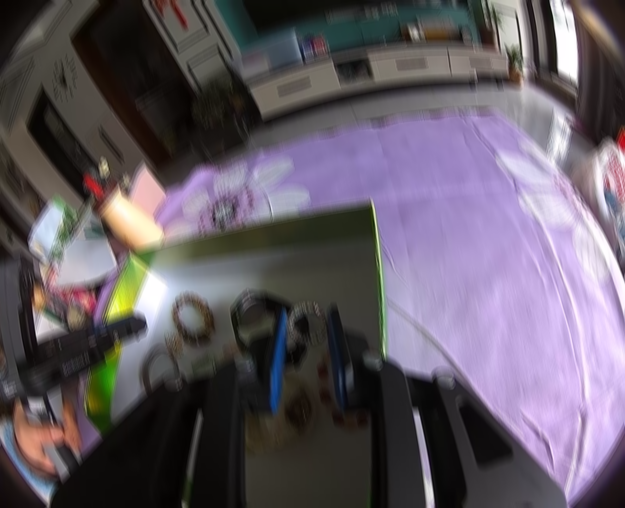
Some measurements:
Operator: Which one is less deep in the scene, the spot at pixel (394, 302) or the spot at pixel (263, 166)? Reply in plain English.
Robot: It's the spot at pixel (394, 302).
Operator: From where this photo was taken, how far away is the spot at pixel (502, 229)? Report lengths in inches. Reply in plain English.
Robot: I'd estimate 6.8 inches.
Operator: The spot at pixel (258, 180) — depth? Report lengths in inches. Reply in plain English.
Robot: Roughly 13.6 inches from the viewpoint.
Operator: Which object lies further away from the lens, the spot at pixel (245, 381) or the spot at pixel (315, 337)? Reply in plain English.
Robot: the spot at pixel (315, 337)
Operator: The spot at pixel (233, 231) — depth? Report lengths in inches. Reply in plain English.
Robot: It's about 7.2 inches away.
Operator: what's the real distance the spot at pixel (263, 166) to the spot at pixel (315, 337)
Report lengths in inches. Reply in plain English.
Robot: It comes to 12.5 inches.
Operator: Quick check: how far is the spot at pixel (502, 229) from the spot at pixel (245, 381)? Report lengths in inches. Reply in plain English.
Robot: Looks like 9.4 inches.
